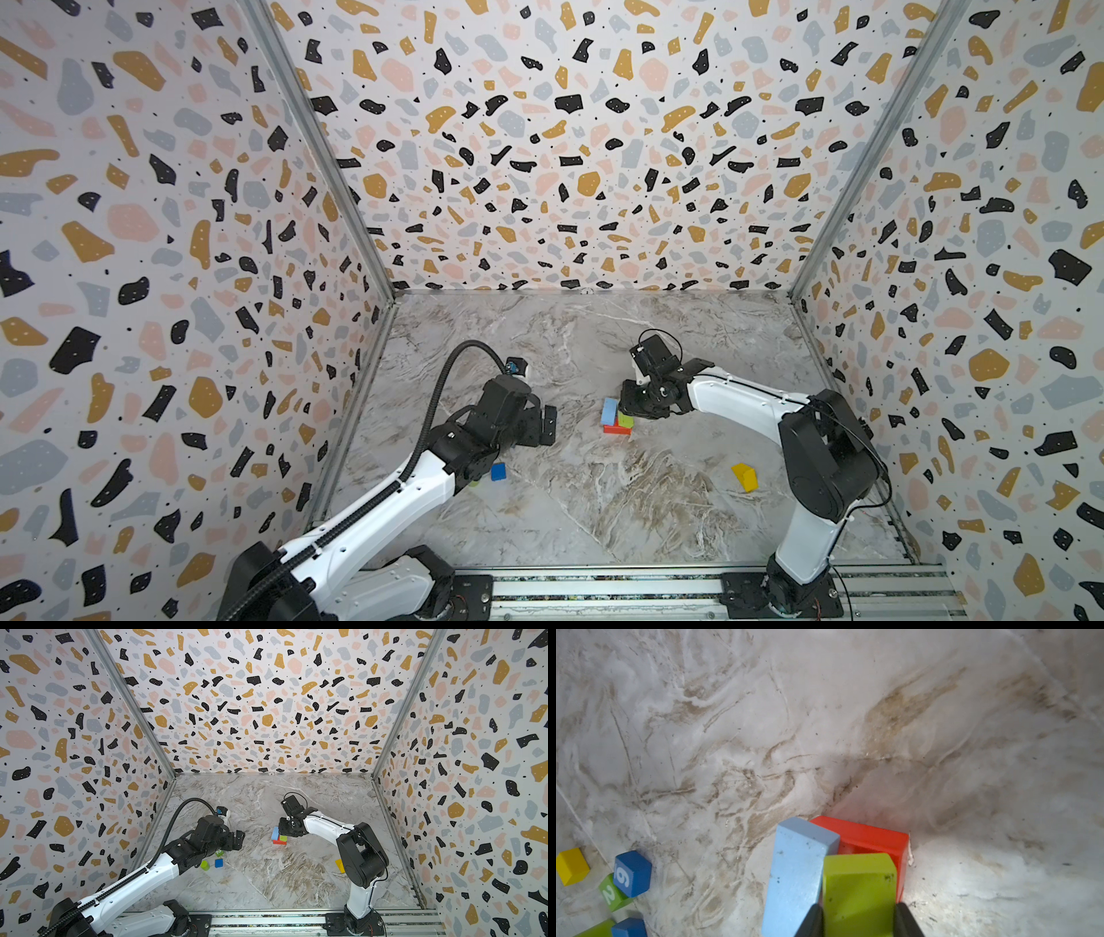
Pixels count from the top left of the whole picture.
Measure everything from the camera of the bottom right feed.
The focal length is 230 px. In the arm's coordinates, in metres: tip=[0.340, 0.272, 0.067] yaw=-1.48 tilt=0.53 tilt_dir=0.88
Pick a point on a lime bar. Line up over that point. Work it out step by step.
Lime bar: at (857, 897)
Spot straight below the gripper: (857, 915)
Offset right in the picture ≈ 0.004 m
Offset up in the picture ≈ 0.013 m
Picture right, in the arm's axes = (cos(yaw), sin(yaw)) = (cos(-1.48), sin(-1.48)) = (0.091, -0.996)
Picture up, in the arm's axes = (-sin(yaw), cos(yaw)) = (0.996, 0.091)
Move = offset right × picture right + offset up × picture up = 0.004 × (0.091, -0.996) + 0.013 × (0.996, 0.091) = (0.013, -0.003) m
Goal = tip + move = (0.340, 0.272) + (0.013, -0.003) = (0.353, 0.269) m
Length of the move = √(0.013² + (-0.003)²) = 0.013 m
Already lined up (within 0.02 m)? 0.013 < 0.02, so yes
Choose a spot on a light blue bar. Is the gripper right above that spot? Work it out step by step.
Light blue bar: at (798, 879)
Spot straight below the gripper: (857, 915)
Offset right in the picture ≈ -0.030 m
Offset up in the picture ≈ 0.008 m
Picture right, in the arm's axes = (cos(yaw), sin(yaw)) = (cos(-1.48), sin(-1.48)) = (0.091, -0.996)
Picture up, in the arm's axes = (-sin(yaw), cos(yaw)) = (0.996, 0.091)
Move = offset right × picture right + offset up × picture up = -0.030 × (0.091, -0.996) + 0.008 × (0.996, 0.091) = (0.005, 0.031) m
Goal = tip + move = (0.340, 0.272) + (0.005, 0.031) = (0.345, 0.303) m
Length of the move = √(0.005² + 0.031²) = 0.031 m
Lined up (within 0.02 m)? 0.031 ≥ 0.02, so no
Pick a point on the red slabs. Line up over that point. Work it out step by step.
Red slabs: at (872, 838)
Spot straight below the gripper: (857, 915)
Offset right in the picture ≈ -0.002 m
Offset up in the picture ≈ 0.022 m
Picture right, in the arm's axes = (cos(yaw), sin(yaw)) = (cos(-1.48), sin(-1.48)) = (0.091, -0.996)
Picture up, in the arm's axes = (-sin(yaw), cos(yaw)) = (0.996, 0.091)
Move = offset right × picture right + offset up × picture up = -0.002 × (0.091, -0.996) + 0.022 × (0.996, 0.091) = (0.022, 0.004) m
Goal = tip + move = (0.340, 0.272) + (0.022, 0.004) = (0.362, 0.276) m
Length of the move = √(0.022² + 0.004²) = 0.022 m
Already lined up (within 0.02 m)? 0.022 ≥ 0.02, so no
